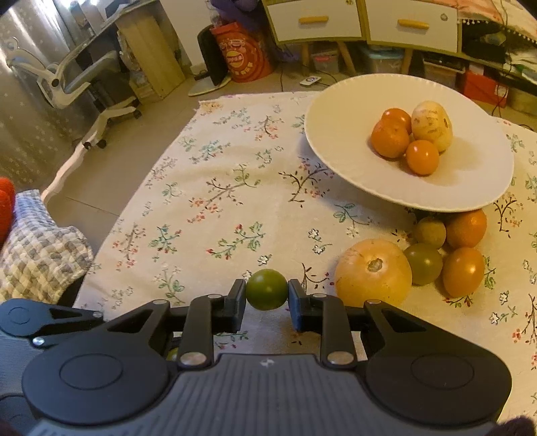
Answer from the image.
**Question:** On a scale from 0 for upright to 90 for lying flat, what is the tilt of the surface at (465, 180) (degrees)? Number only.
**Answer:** 61

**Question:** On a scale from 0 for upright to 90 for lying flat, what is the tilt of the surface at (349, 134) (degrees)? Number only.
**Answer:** 64

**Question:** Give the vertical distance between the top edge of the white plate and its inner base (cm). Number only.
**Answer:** 3.1

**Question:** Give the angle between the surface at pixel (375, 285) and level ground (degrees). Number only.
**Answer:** 24

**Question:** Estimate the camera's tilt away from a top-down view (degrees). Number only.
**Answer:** 37

